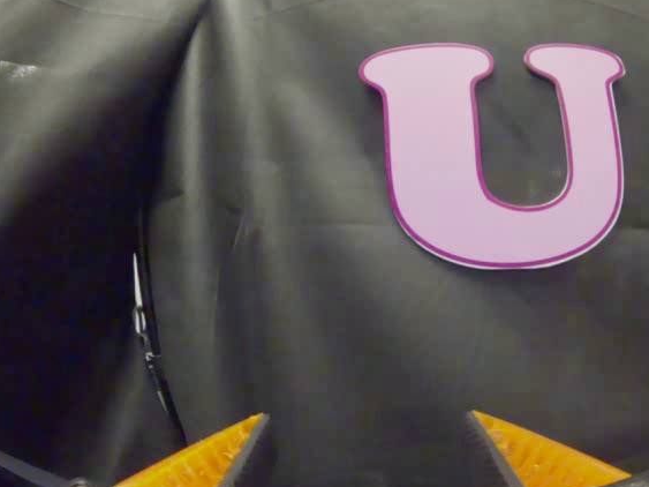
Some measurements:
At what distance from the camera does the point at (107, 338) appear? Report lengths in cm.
Around 31.5 cm

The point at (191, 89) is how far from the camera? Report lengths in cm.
Around 35.7 cm

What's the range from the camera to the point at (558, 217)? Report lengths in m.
Around 0.350 m

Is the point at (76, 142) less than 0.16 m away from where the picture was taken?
No

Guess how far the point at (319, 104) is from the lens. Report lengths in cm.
Around 43.3 cm

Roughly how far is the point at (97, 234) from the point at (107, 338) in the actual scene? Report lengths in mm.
Around 115 mm

